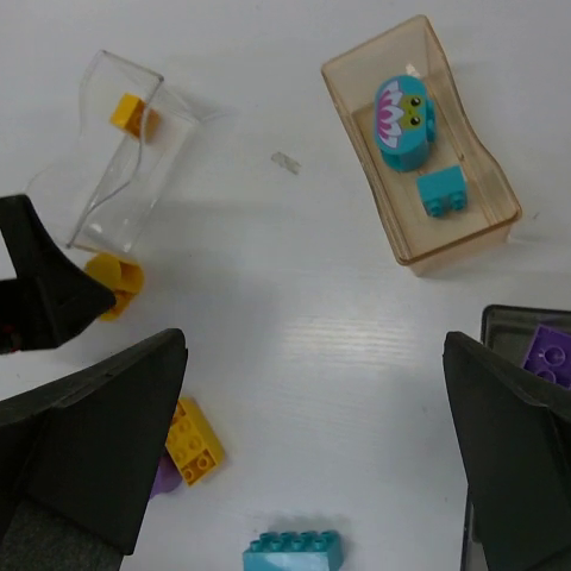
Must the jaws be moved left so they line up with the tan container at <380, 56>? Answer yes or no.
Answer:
No
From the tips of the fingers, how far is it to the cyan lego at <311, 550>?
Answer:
23.2 cm
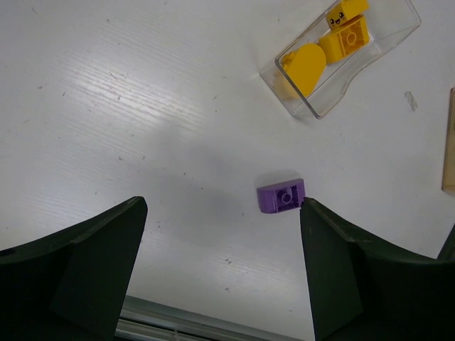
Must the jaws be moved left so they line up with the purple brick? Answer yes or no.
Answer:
No
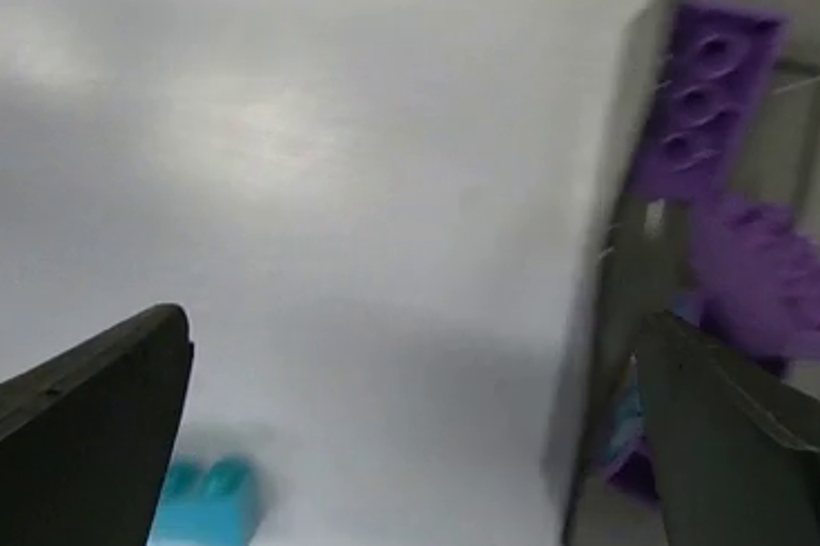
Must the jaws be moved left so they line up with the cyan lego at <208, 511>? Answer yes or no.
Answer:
Yes
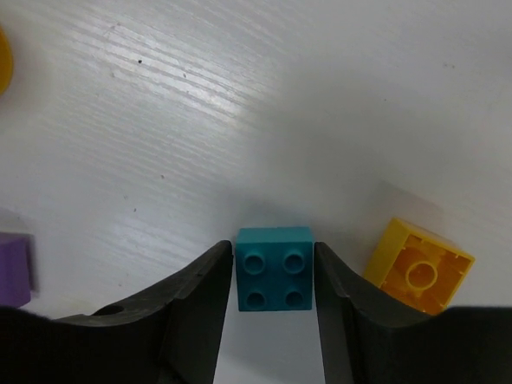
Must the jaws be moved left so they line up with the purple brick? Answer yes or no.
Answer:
Yes
